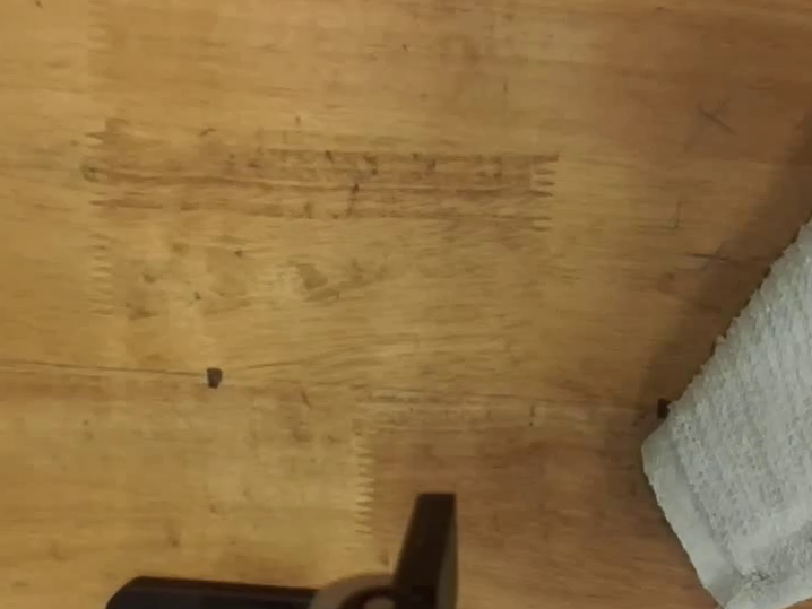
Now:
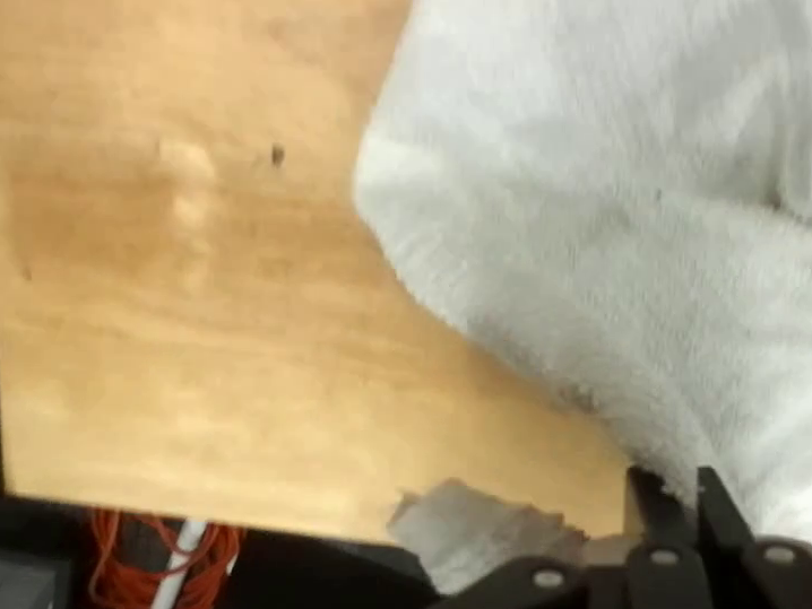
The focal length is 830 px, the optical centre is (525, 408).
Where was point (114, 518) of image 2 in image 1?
out of view
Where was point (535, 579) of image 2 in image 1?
on the gripper
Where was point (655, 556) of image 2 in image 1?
on the gripper
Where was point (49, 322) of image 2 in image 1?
hidden
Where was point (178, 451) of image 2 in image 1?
out of view
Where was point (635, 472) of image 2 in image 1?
on the gripper
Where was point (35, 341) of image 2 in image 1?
out of view
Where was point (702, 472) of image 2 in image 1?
on the gripper
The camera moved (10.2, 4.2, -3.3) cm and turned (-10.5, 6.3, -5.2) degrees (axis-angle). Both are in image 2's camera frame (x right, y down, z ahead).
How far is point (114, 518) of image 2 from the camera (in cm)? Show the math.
Same point in image 1: out of view, so can't triangulate
Depth by eye ~ 127.5 cm
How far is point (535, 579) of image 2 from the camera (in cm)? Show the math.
Same point in image 1: it moves with the camera, so can't triangulate
Depth by eye ~ 11.9 cm
